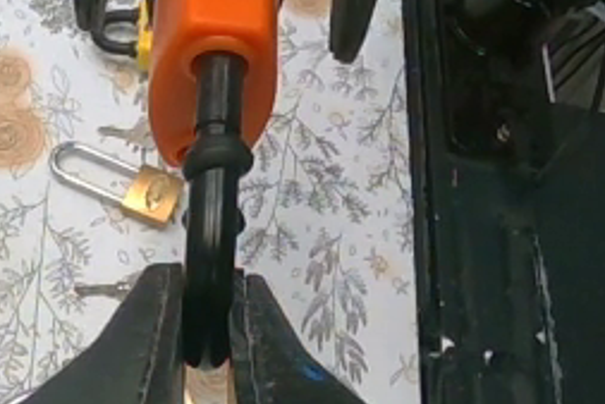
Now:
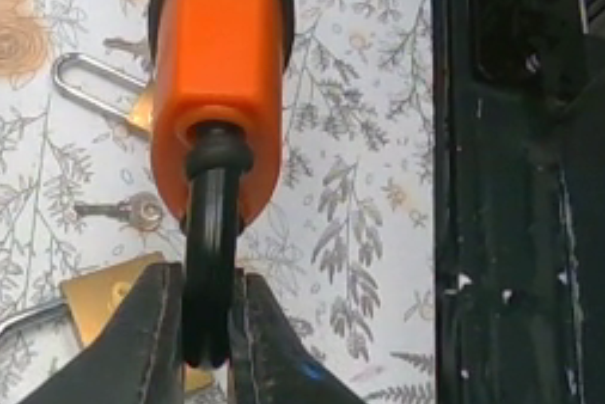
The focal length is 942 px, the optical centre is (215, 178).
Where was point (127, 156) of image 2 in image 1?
[123, 238]
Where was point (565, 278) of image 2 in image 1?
[543, 337]
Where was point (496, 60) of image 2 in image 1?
[468, 132]
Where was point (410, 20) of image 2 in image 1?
[385, 97]
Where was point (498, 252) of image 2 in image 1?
[478, 314]
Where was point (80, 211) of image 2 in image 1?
[80, 292]
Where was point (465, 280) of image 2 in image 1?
[447, 343]
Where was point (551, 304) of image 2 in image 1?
[530, 363]
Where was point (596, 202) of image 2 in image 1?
[569, 262]
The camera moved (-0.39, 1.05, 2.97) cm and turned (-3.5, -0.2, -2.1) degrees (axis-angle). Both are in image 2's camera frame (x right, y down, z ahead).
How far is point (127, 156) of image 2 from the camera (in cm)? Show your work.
In image 1: (123, 238)
Lens distortion: small
Without the rotation = (123, 238) rotated by (3.5, 0.2, 2.1) degrees = (125, 177)
Parallax in y = 177 - 156 = 21 px
Pixels from centre = 177 - 178 = -1 px
Depth = (focal length * move down - pixels from centre * move ahead) / parallax = (942 * 1.05 - (-1) * 2.97) / 21 = (989.1 - (-2.97)) / 21 = 992.07 / 21 = 47.2 cm
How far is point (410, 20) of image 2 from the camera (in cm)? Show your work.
In image 1: (385, 97)
Lens distortion: small
Without the rotation = (385, 97) rotated by (3.5, 0.2, 2.1) degrees = (394, 45)
Parallax in y = 45 - 20 = 25 px
Pixels from centre = 45 - 178 = -133 px
Depth = (focal length * move down - pixels from centre * move ahead) / parallax = (942 * 1.05 - (-133) * 2.97) / 25 = (989.1 - (-395.01)) / 25 = 1384.11 / 25 = 55.4 cm
